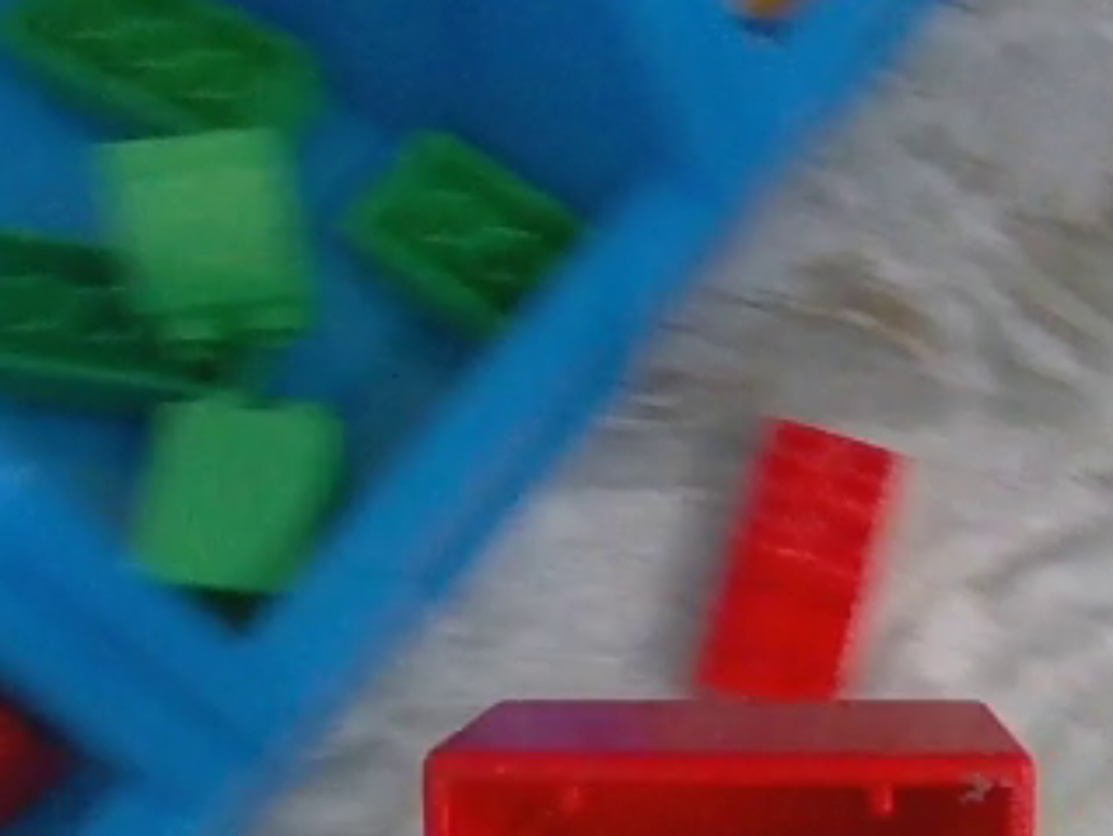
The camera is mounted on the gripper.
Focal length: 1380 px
The green brick near column 246, row 477 would vanish from the frame earliest under a pan in which direction, left or right? right
If this image were shown on a transparent display and viewed from its front, is the green lego near column 449, row 225 to the right or left of the green brick near column 246, row 477? right
